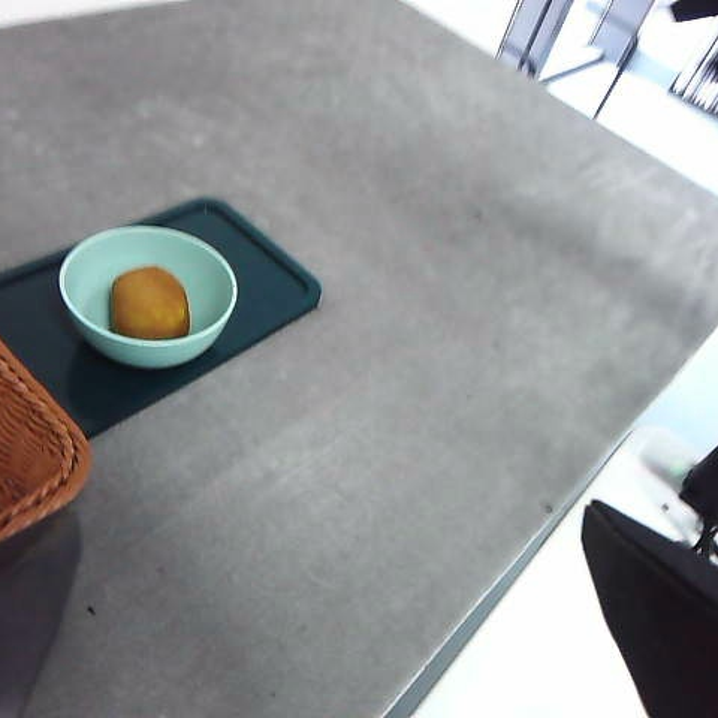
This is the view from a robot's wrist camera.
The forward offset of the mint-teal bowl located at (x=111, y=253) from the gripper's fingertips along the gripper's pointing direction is 406 mm.
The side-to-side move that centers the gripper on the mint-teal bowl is 170 mm to the left.
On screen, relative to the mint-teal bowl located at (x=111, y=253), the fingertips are lower.
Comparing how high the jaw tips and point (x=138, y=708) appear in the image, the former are higher.
